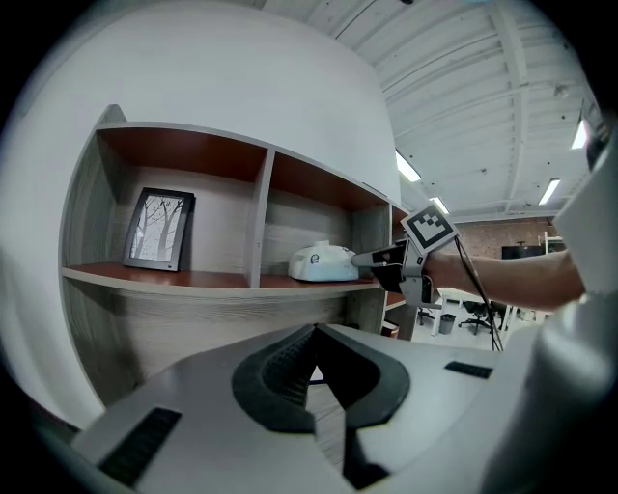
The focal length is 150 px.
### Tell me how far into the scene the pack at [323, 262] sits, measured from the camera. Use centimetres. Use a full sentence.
In this image, the depth of the pack at [323, 262] is roughly 27.1 centimetres.

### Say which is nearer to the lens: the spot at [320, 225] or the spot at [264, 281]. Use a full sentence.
Comparing the spot at [320, 225] and the spot at [264, 281], the smaller distance from the camera belongs to the spot at [264, 281].

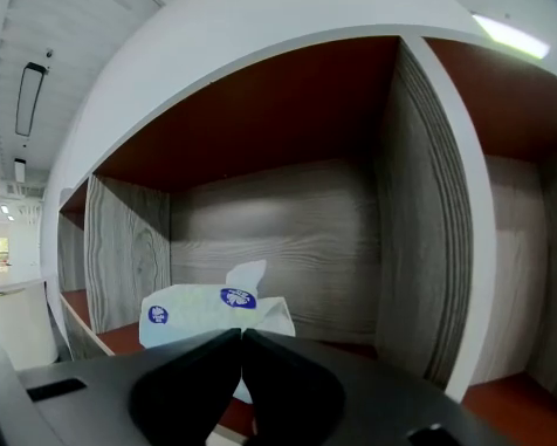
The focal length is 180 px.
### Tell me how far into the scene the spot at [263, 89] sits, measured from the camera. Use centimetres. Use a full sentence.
In this image, the depth of the spot at [263, 89] is roughly 9.9 centimetres.

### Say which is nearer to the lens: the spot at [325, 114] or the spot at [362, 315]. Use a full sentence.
Comparing the spot at [325, 114] and the spot at [362, 315], the smaller distance from the camera belongs to the spot at [325, 114].

